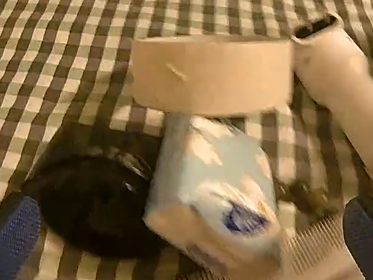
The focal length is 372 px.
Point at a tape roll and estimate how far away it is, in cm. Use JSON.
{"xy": [211, 73], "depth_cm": 14.6}
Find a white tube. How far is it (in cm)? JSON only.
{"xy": [350, 89], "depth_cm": 19.2}
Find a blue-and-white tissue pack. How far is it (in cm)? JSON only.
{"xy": [211, 191], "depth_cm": 11.2}
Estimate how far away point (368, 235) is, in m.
0.09
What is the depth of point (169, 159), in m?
0.13
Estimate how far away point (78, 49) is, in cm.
23.8
